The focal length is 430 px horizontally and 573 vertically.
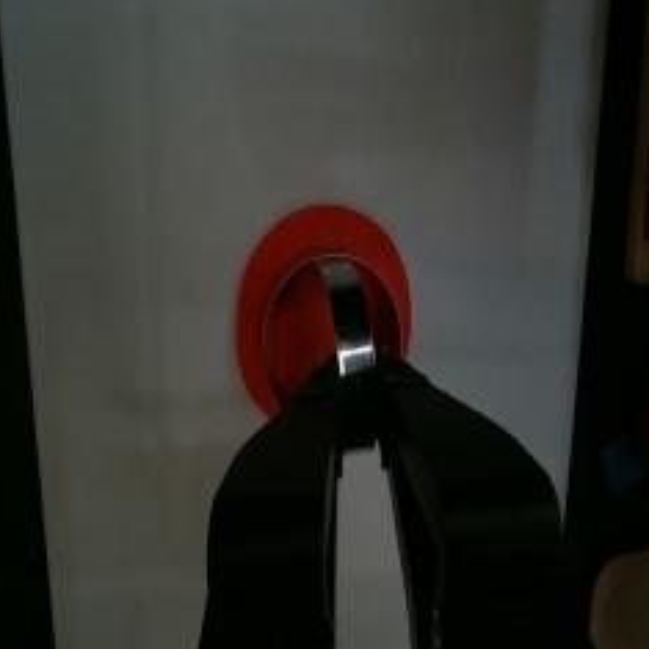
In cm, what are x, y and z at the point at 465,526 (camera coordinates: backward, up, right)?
(-7.0, -2.5, 2.3)

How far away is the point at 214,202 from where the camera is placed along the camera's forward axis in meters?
0.229

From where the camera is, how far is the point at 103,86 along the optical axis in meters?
0.217

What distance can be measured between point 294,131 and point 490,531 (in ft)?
0.639

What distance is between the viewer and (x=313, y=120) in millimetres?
230

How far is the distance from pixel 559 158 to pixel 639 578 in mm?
198

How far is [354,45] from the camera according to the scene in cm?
22.8

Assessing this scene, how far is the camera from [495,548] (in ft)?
0.229

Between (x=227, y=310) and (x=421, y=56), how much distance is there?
0.485 feet

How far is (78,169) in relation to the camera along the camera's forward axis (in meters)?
0.220

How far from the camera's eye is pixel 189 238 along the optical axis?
230mm

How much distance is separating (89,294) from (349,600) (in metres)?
0.199

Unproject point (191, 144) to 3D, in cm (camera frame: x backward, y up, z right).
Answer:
(-22.5, 7.0, -6.9)

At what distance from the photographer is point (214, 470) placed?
0.808 ft

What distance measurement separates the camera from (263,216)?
0.233m

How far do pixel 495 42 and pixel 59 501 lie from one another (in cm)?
30.7

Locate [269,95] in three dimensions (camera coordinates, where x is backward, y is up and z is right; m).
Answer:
(-0.226, 0.090, -0.029)

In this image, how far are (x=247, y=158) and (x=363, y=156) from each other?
6.2cm
